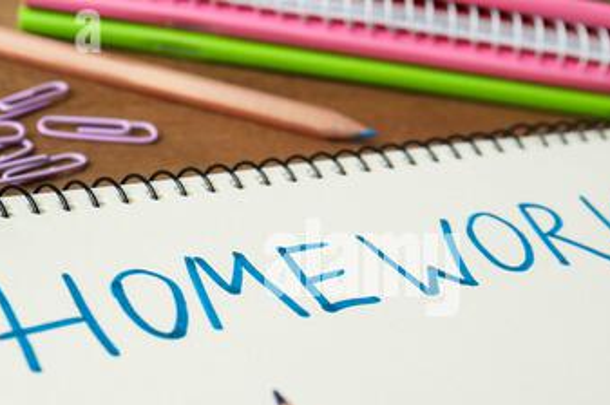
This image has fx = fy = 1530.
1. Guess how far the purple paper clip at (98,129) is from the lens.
370 mm
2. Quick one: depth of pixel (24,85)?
382 mm
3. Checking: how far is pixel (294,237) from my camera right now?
328 mm
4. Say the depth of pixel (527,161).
367 mm
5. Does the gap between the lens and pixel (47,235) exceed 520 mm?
No
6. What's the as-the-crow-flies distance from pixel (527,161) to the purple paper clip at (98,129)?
104 mm
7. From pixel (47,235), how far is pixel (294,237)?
52 mm
